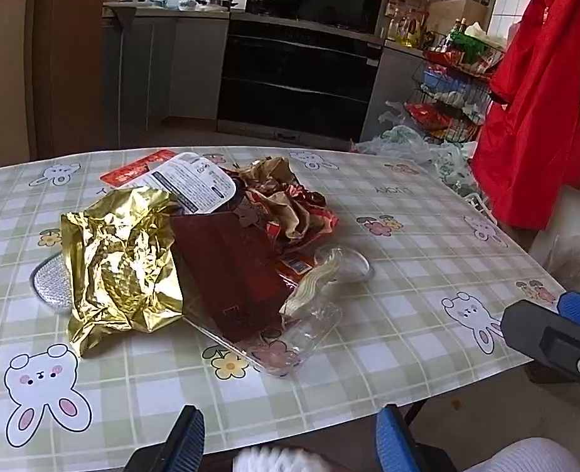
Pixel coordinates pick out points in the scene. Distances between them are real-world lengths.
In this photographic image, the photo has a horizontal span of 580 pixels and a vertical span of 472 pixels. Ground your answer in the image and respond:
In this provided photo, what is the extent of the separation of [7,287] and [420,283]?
1.574 feet

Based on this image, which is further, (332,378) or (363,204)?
(363,204)

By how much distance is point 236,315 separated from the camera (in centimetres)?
33.2

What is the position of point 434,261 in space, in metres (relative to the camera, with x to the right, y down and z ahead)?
(0.202, 0.030, 0.514)

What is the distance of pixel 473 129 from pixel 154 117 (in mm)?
1705

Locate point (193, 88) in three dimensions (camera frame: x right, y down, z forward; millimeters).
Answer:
(-592, -945, 2256)

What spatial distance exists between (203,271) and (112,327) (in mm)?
99

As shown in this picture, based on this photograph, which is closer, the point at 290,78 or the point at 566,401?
the point at 566,401

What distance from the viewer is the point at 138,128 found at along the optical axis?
190.1 centimetres

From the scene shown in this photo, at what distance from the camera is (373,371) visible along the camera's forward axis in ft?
1.062

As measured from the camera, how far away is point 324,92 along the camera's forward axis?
7.412ft

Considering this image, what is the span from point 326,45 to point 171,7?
3.763 feet

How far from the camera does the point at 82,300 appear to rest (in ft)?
0.992

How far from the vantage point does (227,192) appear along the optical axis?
428 mm

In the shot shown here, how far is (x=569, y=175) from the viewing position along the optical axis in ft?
2.908

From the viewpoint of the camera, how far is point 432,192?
2.493 feet

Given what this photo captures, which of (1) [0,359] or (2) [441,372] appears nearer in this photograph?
(1) [0,359]
